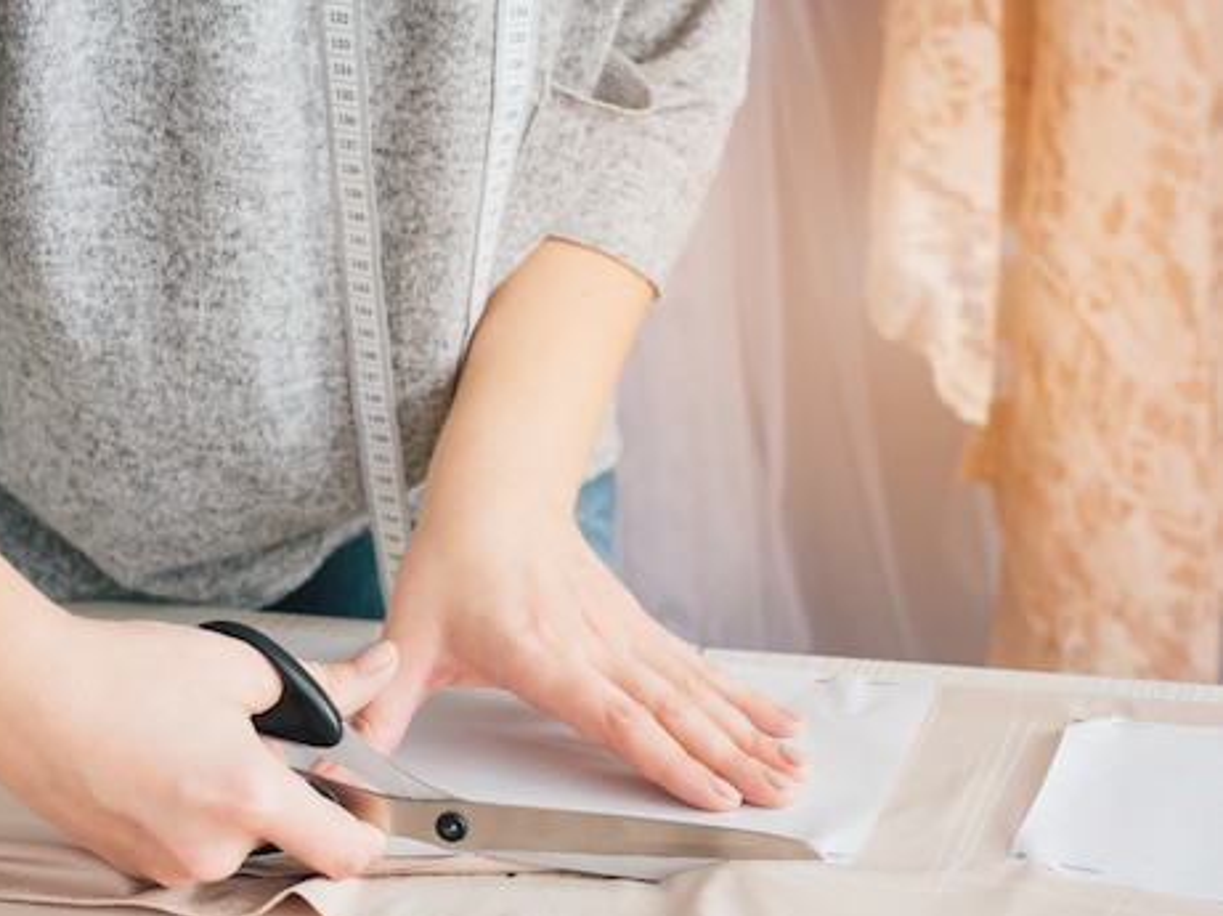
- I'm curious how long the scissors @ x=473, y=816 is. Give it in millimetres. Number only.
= 233
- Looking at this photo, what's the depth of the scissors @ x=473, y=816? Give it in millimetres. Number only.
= 1105
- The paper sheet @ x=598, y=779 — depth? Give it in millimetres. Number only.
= 1166
